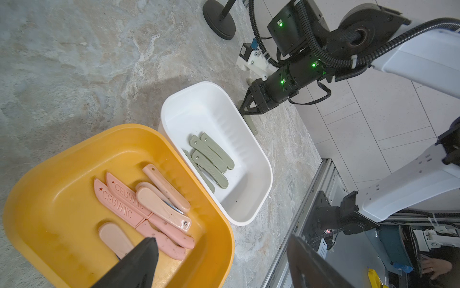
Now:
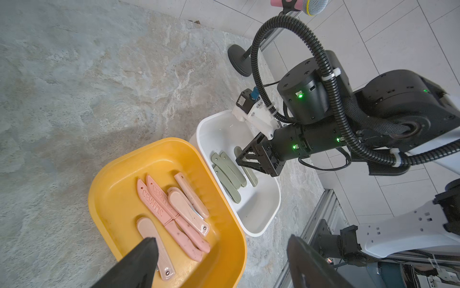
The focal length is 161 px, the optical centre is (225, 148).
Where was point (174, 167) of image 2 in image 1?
[142, 158]
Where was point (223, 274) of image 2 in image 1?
[209, 271]
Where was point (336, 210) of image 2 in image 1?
[334, 179]
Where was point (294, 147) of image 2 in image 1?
moved
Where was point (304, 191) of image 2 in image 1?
[300, 164]
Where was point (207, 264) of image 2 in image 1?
[192, 260]
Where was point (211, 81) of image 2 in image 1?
[183, 48]
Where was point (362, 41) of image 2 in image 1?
out of view
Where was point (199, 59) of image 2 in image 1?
[166, 22]
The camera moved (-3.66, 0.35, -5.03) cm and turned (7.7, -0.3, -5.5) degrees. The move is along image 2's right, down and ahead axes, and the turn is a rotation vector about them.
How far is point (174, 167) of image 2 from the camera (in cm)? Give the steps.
Match in image 1: (142, 158)
Lens distortion: small
Corrected for the turn = (142, 158) rotated by (-7.7, 0.3, 5.5) degrees = (140, 172)
Parallax in x = 140 - 174 = -34 px
Pixels from centre = 140 - 225 = -85 px
Depth = (focal length · move right - pixels from centre · move ahead) / parallax = (161 · (-3.66) - (-85) · (-5.03)) / (-34) = (-589.26 - 427.55) / (-34) = -1016.81 / (-34) = 29.9 cm
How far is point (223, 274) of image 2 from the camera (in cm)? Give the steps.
Match in image 1: (209, 271)
Lens distortion: small, but non-square pixels can throw off triangulation
Depth by eye ≈ 26.4 cm
